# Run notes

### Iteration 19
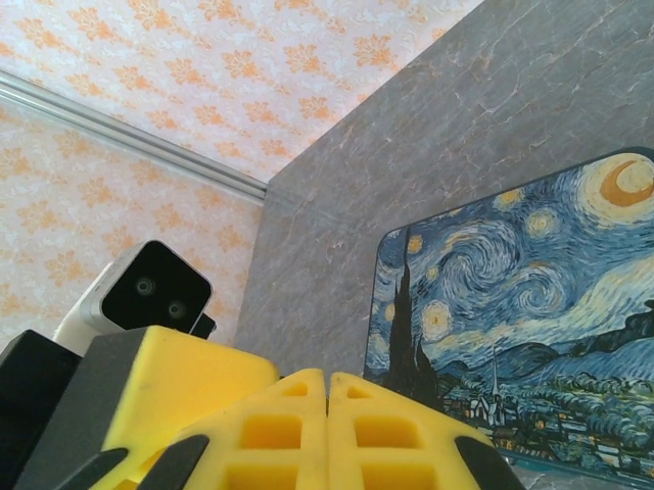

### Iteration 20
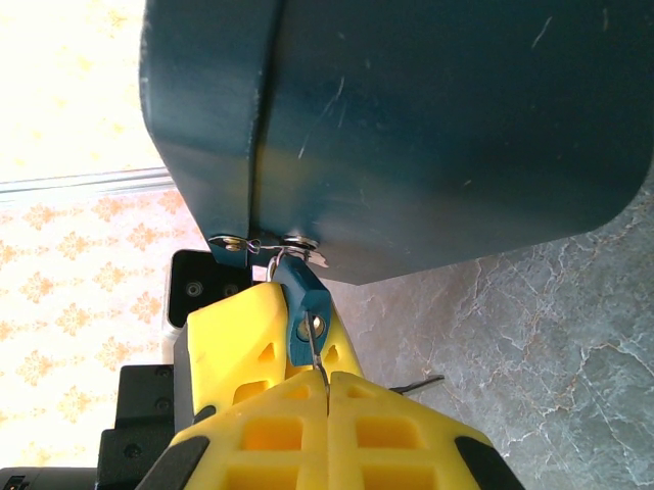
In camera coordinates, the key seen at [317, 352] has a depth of 114 mm.
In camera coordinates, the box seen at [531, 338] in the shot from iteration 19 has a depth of 176 mm.
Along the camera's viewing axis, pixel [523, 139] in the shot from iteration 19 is 309 mm out.
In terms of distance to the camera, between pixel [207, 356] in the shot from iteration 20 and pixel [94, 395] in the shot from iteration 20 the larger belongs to pixel [94, 395] in the shot from iteration 20.
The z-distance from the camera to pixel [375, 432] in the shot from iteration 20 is 73 mm.
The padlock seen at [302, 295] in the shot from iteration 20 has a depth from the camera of 110 mm.
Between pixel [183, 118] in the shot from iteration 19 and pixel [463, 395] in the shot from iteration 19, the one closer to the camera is pixel [463, 395] in the shot from iteration 19.
